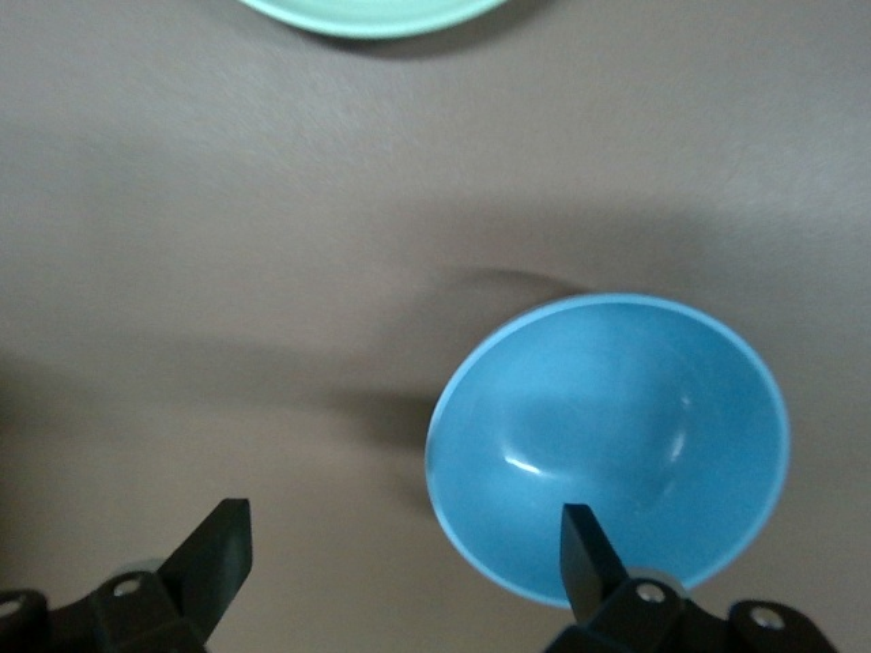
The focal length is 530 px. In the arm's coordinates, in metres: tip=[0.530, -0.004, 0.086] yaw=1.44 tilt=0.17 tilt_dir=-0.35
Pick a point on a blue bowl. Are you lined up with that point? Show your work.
Blue bowl: pixel (609, 441)
Spot straight below the gripper: (425, 409)
Error right in the image ≈ 0.089 m
Error up in the image ≈ -0.015 m
Image right, in the arm's axes = (cos(yaw), sin(yaw)) = (cos(1.44), sin(1.44)) = (0.130, 0.991)
Image up, in the arm's axes = (-sin(yaw), cos(yaw)) = (-0.991, 0.130)
Move = error right × image right + error up × image up = 0.089 × (0.130, 0.991) + (-0.015) × (-0.991, 0.130) = (0.026, 0.086) m
Target = tip + move = (0.530, -0.004) + (0.026, 0.086) = (0.556, 0.082) m
Length of the move = √(0.026² + 0.086²) = 0.090 m
Lined up (within 0.02 m)? 0.090 ≥ 0.02, so no
